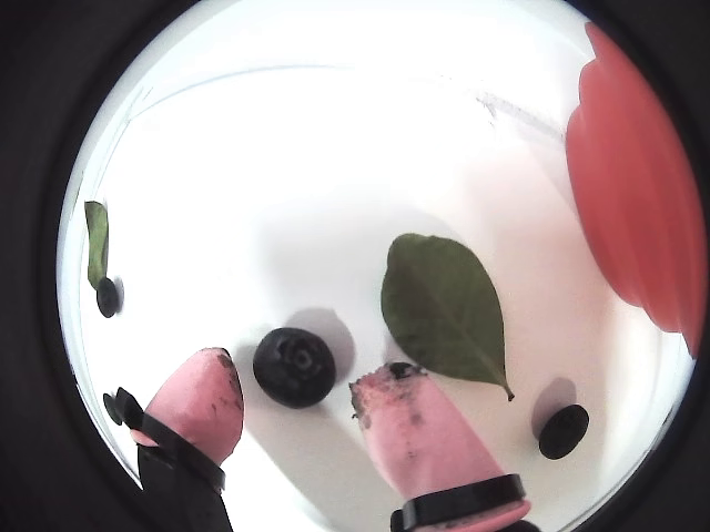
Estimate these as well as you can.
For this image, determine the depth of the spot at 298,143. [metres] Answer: 0.142 metres.
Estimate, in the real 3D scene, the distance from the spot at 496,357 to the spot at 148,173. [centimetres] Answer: 14.5 centimetres.
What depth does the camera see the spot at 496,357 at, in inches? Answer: 5.4 inches.
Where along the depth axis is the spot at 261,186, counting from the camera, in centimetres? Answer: 14.2 centimetres.
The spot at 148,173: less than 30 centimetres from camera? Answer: Yep.
